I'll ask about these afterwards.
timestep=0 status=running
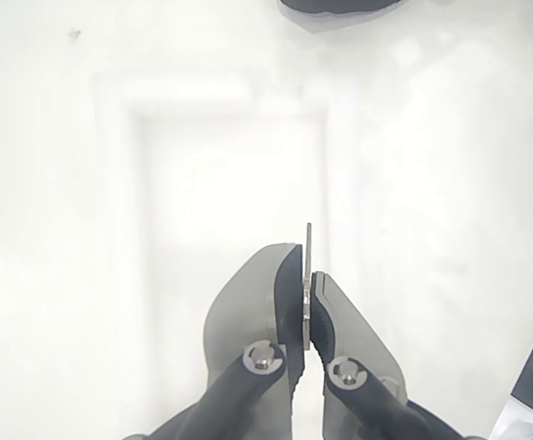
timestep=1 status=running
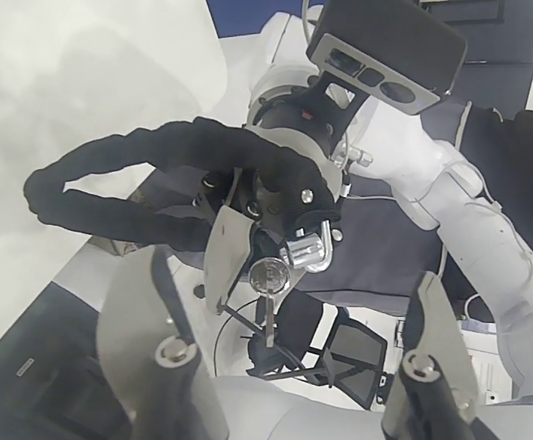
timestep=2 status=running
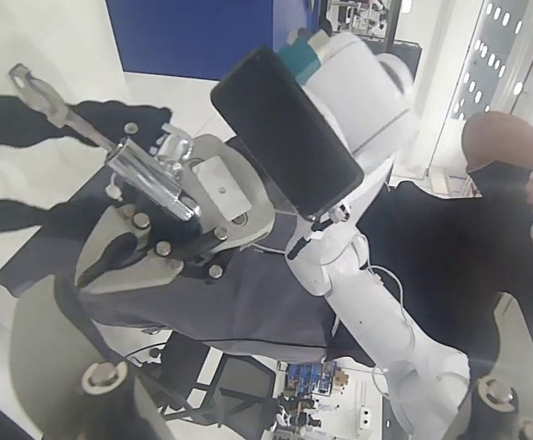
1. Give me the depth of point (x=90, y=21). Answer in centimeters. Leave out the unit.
49.2
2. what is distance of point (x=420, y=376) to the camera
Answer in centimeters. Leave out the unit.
47.2
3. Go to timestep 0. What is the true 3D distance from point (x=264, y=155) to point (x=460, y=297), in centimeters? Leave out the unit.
18.6
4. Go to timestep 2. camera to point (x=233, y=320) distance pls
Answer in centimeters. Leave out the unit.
74.8
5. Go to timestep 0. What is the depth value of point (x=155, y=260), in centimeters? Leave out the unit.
27.1
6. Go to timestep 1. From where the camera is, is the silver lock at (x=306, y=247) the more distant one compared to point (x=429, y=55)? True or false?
true
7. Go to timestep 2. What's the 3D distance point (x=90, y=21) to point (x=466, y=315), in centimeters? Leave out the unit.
71.5
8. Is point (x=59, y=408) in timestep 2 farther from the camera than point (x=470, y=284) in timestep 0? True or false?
false
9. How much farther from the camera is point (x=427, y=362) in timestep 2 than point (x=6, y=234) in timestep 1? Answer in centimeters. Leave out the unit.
12.0
